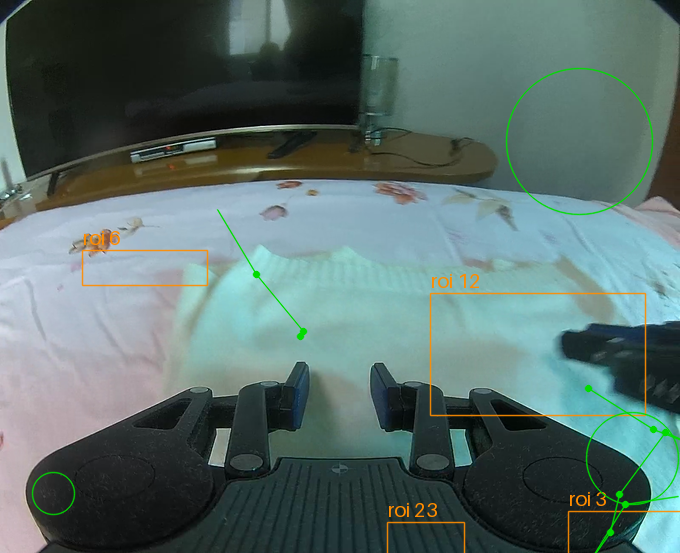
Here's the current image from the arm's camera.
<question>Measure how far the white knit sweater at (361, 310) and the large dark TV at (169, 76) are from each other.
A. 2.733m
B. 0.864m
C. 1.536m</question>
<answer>B. 0.864m</answer>
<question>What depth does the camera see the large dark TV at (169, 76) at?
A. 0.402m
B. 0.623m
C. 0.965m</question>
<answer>B. 0.623m</answer>
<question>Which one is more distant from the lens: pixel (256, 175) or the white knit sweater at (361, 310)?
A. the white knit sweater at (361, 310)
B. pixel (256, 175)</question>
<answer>B. pixel (256, 175)</answer>
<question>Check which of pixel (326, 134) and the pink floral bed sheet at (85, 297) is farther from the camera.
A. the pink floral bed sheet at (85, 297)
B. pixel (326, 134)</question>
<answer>B. pixel (326, 134)</answer>
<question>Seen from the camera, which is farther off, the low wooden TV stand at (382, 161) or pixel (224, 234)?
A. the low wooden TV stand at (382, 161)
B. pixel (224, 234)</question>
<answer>A. the low wooden TV stand at (382, 161)</answer>
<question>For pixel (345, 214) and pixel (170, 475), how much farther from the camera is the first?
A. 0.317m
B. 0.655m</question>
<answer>A. 0.317m</answer>
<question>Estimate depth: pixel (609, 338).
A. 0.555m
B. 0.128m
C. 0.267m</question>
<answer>B. 0.128m</answer>
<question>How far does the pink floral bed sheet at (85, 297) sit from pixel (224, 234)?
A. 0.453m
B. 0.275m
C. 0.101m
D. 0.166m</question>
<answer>D. 0.166m</answer>
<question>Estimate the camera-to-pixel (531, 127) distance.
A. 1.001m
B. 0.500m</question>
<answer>A. 1.001m</answer>
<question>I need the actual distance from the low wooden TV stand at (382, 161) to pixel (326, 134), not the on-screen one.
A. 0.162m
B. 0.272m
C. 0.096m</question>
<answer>B. 0.272m</answer>
